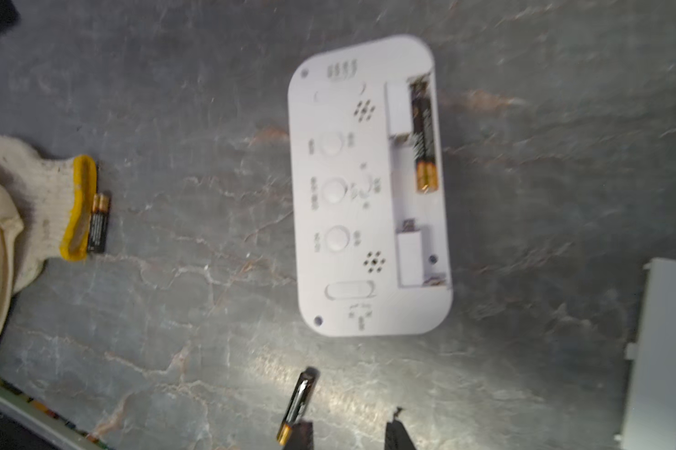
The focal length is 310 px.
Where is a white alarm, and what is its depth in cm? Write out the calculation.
Location: (375, 284)
Opposite edges: (356, 46), (378, 334)
Apparent size = sqrt((378 - 356)^2 + (334 - 46)^2) = 289 px
Actual size: about 13.5 cm
Depth = focal length * actual size / apparent size = 310 * 13.5 / 289 = 14.5 cm
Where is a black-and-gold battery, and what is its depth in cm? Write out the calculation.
Location: (101, 198)
Opposite edges: (95, 252), (102, 193)
Apparent size = sqrt((102 - 95)^2 + (252 - 193)^2) = 59 px
Actual size: about 4.3 cm
Depth = focal length * actual size / apparent size = 310 * 4.3 / 59 = 22.6 cm
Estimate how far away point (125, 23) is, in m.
0.25
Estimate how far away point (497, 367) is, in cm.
17.8
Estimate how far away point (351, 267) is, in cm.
15.1
